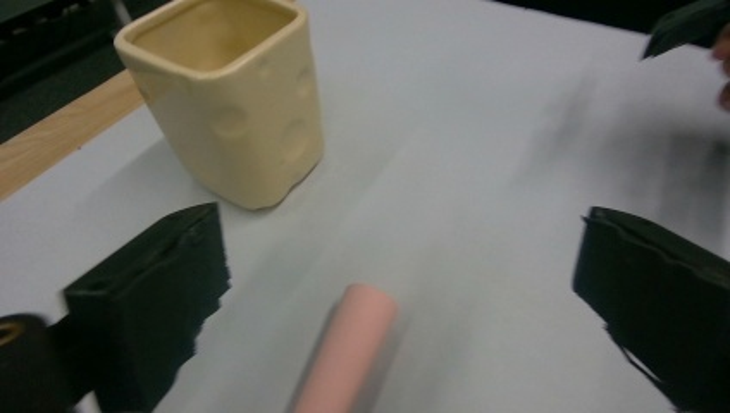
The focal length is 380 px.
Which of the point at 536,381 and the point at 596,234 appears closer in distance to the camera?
the point at 596,234

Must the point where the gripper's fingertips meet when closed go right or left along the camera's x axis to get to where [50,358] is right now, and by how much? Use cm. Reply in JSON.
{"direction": "left", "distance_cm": 5.4}

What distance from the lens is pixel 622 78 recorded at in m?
0.345

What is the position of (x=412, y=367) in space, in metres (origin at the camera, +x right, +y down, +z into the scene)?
(0.025, 0.086, 0.200)

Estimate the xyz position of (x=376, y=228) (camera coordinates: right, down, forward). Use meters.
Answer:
(0.007, 0.014, 0.253)

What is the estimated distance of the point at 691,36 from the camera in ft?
0.717

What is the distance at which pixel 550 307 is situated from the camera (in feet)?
0.715

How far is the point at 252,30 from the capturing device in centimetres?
24.2

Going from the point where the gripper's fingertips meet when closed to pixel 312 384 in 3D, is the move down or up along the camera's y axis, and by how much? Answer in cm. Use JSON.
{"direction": "down", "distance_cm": 7.5}

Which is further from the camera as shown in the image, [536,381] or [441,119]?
[441,119]

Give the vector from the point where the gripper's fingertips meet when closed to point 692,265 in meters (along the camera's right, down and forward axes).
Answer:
(0.045, 0.002, -0.051)

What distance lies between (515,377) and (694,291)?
15.6 cm

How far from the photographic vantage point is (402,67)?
14.31 inches

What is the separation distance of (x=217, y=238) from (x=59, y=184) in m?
0.279

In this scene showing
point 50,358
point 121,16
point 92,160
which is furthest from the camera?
point 121,16

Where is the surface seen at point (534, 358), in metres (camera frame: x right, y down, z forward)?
(0.091, 0.082, 0.201)

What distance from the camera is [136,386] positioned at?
0.200ft

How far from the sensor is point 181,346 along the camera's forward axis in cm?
7.3

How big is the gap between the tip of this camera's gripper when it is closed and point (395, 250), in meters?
0.131

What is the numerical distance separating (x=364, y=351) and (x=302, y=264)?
76 mm

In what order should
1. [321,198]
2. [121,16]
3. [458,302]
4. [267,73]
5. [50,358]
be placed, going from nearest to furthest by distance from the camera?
1. [50,358]
2. [267,73]
3. [458,302]
4. [321,198]
5. [121,16]

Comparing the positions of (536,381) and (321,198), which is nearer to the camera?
(536,381)

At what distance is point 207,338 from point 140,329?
16.8 centimetres

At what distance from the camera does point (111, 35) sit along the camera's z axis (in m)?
1.654

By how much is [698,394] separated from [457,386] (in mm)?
147

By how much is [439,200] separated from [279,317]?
13.3cm

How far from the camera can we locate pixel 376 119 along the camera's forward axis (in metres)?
0.319
